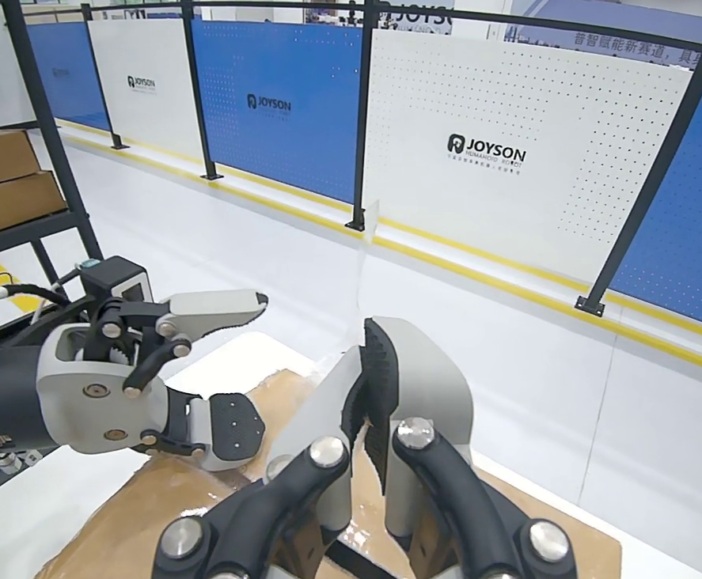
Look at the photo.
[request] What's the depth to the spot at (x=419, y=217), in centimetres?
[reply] About 226.3 centimetres.
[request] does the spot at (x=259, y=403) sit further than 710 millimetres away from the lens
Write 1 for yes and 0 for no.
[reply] 0
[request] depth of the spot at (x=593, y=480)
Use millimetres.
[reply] About 1068 millimetres.
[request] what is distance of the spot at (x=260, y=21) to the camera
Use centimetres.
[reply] About 238.1 centimetres.
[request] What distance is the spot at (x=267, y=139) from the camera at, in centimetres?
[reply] About 260.6 centimetres.
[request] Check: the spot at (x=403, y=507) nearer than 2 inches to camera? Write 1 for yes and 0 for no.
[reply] 0
